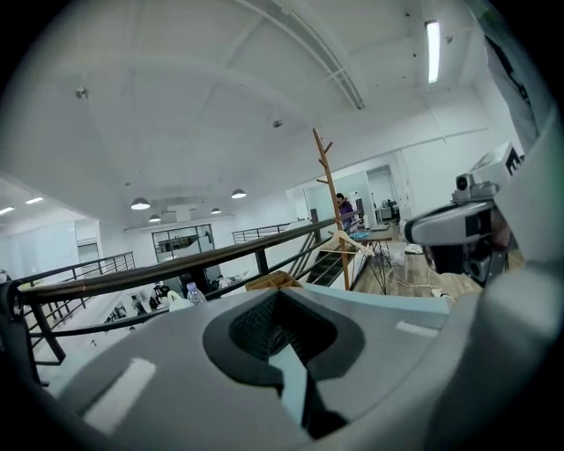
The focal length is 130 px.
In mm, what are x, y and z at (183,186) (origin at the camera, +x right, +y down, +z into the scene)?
(-4037, -1533, 4871)

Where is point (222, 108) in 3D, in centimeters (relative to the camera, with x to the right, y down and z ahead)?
(-120.0, -244.1, 220.9)

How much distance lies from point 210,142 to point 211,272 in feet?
23.11

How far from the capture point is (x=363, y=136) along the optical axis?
2.72 meters

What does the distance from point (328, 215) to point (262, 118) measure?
4.55 m

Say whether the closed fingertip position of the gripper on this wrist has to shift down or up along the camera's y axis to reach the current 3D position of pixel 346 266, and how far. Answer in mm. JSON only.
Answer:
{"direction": "down", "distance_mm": 288}

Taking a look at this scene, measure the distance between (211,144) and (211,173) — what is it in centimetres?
168.7

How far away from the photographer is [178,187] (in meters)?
4.75

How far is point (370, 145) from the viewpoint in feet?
8.85

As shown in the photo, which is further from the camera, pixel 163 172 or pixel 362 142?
pixel 163 172

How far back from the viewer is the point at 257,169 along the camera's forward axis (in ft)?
17.77

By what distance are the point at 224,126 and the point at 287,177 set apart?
2.82 metres

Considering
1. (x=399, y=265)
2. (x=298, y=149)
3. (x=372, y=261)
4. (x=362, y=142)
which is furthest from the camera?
(x=298, y=149)

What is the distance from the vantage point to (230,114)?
2.42 metres

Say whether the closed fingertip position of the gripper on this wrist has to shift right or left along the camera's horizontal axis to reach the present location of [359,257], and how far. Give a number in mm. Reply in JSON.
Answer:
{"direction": "right", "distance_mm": 1663}

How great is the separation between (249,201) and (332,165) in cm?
425.3

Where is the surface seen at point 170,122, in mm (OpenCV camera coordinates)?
(-2389, -2205, 2025)

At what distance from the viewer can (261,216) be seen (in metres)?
6.20

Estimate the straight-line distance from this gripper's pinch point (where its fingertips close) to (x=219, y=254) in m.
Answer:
0.68

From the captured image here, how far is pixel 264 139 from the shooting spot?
3.68 meters

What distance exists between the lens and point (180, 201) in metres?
5.45

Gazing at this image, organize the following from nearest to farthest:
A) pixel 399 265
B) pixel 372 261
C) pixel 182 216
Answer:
pixel 399 265 → pixel 372 261 → pixel 182 216

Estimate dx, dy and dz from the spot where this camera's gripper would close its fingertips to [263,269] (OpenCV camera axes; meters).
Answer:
(-0.110, 0.264, 0.736)

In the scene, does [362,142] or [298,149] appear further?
[298,149]

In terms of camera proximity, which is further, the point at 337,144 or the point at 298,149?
the point at 298,149

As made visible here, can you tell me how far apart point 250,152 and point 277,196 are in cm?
220.3

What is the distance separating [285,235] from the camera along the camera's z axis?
41.26 inches
